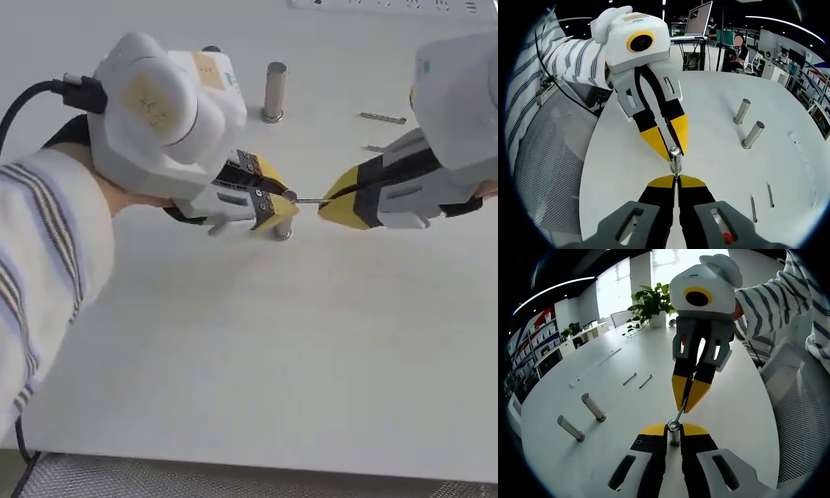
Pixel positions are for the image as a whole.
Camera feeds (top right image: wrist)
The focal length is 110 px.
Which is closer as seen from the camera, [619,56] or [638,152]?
[619,56]

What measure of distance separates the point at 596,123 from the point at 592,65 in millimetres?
188

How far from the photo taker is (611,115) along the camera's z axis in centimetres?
28.2

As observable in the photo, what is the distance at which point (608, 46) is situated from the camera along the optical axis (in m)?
0.070

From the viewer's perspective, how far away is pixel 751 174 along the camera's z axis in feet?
0.493

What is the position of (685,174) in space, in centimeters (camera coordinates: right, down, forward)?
(2.3, 7.8, 16.8)

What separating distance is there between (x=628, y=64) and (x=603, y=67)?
2.99 inches

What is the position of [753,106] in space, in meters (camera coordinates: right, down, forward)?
(0.277, -0.070, 0.288)

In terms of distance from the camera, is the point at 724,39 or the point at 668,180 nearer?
the point at 668,180

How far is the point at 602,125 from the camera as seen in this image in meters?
0.256

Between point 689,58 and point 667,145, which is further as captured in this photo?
point 689,58

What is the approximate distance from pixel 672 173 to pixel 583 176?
0.191m

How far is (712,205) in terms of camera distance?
52 mm

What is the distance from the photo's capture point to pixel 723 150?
194 millimetres

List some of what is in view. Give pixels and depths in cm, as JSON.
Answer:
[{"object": "metal pin", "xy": [676, 158], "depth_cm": 13.0}]

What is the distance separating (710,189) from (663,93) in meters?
0.159

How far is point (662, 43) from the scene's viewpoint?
9.2 centimetres

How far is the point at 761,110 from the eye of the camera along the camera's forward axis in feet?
0.891
